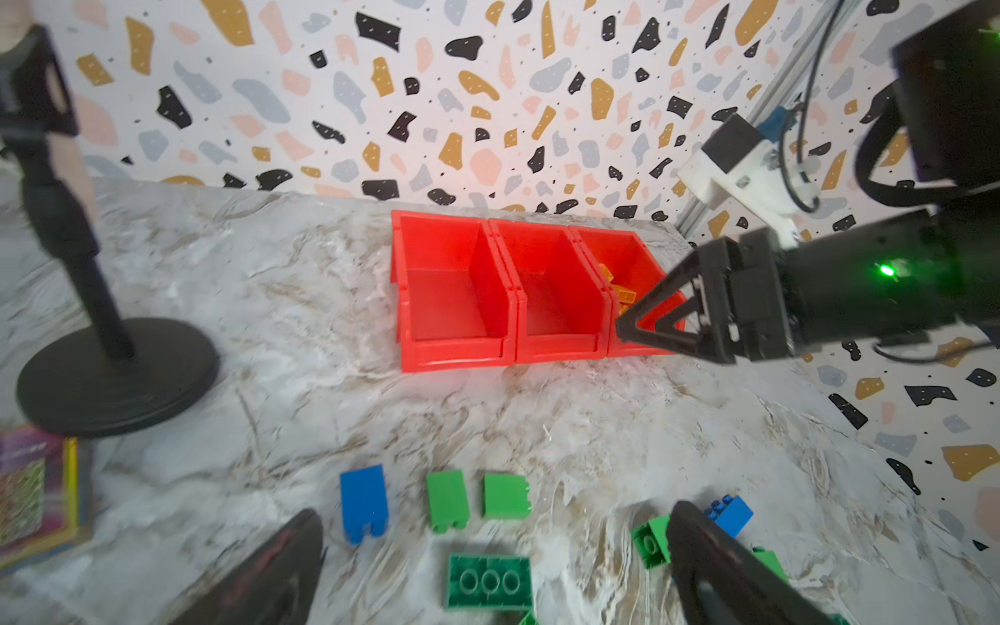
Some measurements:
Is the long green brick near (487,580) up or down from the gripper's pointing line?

down

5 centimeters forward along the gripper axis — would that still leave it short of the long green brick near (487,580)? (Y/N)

Y

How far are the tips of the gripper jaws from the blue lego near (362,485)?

approx 8.1 inches

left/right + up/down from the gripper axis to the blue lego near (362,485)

3.8 inches left / 5.1 inches down

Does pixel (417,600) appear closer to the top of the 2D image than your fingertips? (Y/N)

N

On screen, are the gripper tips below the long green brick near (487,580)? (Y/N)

N

